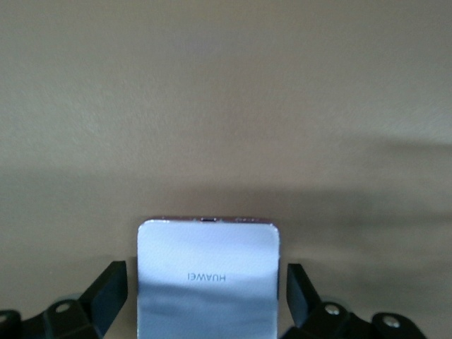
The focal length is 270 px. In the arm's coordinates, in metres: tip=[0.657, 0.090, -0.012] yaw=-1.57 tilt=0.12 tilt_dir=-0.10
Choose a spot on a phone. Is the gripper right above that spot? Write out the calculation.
Phone: at (206, 244)
Spot straight below the gripper: (209, 270)
Offset right in the picture ≈ 0.000 m
Offset up in the picture ≈ 0.022 m
Picture right, in the arm's axes = (cos(yaw), sin(yaw)) = (cos(-1.57), sin(-1.57)) = (0.001, -1.000)
Picture up, in the arm's axes = (-sin(yaw), cos(yaw)) = (1.000, 0.001)
Move = offset right × picture right + offset up × picture up = 0.000 × (0.001, -1.000) + 0.022 × (1.000, 0.001) = (0.022, 0.000) m
Goal = tip + move = (0.657, 0.090) + (0.022, 0.000) = (0.679, 0.090) m
Distance to move = √(0.022² + 0.000²) = 0.022 m
Lined up (within 0.02 m)? 0.022 ≥ 0.02, so no
